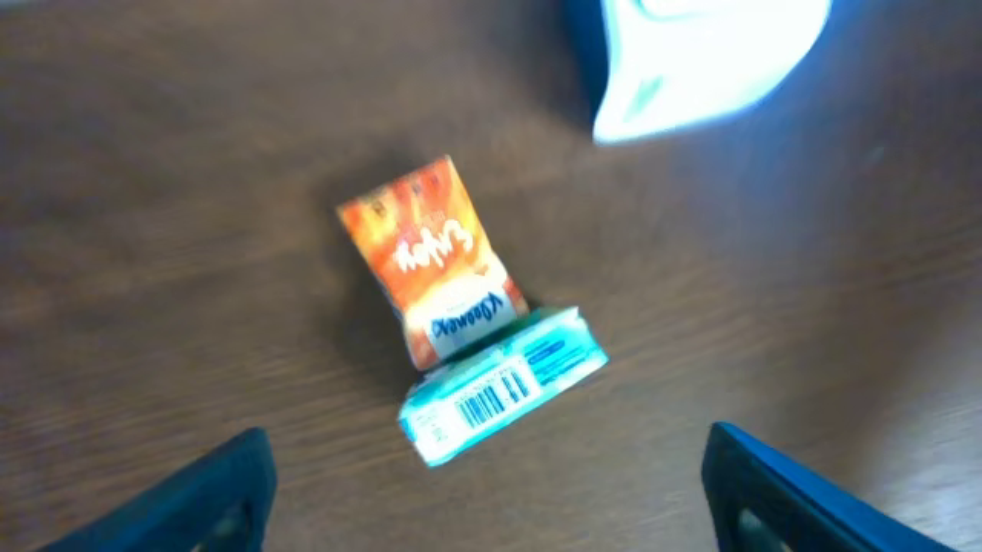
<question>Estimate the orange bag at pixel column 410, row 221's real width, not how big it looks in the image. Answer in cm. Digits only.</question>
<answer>5</answer>
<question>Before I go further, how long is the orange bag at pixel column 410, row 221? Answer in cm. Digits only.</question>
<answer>7</answer>
